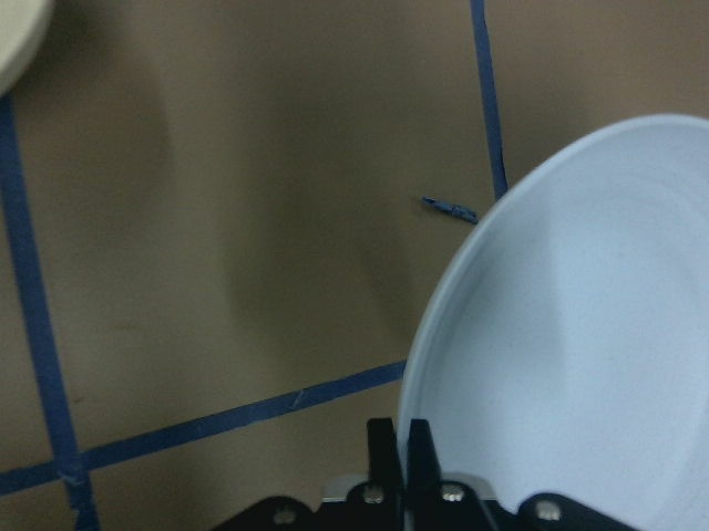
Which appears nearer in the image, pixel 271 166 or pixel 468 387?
pixel 468 387

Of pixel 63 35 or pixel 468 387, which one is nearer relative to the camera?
pixel 468 387

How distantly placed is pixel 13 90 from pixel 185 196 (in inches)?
3.18

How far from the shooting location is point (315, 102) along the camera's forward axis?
0.26m

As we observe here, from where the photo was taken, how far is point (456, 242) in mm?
290

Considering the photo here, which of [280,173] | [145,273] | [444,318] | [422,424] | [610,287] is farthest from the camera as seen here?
[280,173]

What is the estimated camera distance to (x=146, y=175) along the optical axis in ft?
0.77

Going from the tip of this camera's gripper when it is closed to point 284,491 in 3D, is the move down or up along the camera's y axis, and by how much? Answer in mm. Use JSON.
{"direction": "down", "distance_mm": 56}

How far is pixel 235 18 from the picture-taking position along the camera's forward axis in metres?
0.25

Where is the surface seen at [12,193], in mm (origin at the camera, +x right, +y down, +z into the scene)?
(-146, -32, 218)

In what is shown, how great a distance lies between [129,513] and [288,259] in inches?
5.47

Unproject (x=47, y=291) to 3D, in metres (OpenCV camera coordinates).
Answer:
(-0.135, 0.010, 0.223)

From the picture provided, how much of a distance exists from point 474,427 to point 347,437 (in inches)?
3.75

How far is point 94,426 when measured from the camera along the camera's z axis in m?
0.23

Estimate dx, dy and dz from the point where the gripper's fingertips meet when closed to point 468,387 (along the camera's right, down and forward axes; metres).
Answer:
(0.029, -0.012, 0.033)

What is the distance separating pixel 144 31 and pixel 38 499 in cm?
21.4

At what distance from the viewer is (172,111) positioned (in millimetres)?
238

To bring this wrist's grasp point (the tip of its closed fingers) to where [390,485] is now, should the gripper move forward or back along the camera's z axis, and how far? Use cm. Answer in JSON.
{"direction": "back", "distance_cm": 4.1}

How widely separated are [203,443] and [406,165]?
0.575ft

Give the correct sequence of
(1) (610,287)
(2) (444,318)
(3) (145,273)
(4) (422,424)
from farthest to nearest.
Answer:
(3) (145,273), (1) (610,287), (2) (444,318), (4) (422,424)

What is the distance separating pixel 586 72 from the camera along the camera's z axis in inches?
12.57

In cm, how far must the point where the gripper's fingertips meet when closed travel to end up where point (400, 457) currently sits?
2.2

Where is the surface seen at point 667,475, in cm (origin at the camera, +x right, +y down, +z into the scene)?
(13.5, 9.0, 22.2)

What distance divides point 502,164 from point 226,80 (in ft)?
0.52

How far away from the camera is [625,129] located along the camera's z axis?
197 millimetres

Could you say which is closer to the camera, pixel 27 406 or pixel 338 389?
pixel 27 406

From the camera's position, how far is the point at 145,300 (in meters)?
0.24
